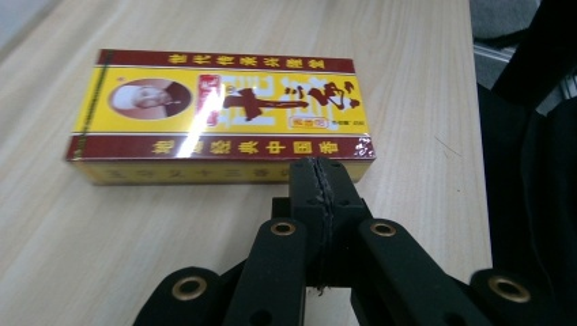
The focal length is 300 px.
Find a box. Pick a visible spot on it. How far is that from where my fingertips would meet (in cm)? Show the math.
Where the fingertips would meet: pixel (313, 182), depth ~ 11.4 cm
Box: pixel (195, 118), depth ~ 12.1 cm
Forward = object depth - fingertip depth = 12.1 - 11.4 = 0.7 cm
Right of the fingertips ~ -4.8 cm
Down from the fingertips ~ -2.6 cm
Total distance = sqrt(forward**2 + right**2 + down**2) = sqrt(0.7**2 + (-4.8)**2 + (-2.6)**2) = 5.5 cm
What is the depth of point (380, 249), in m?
0.064
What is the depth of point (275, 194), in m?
0.136
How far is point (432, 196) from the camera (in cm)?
14.4
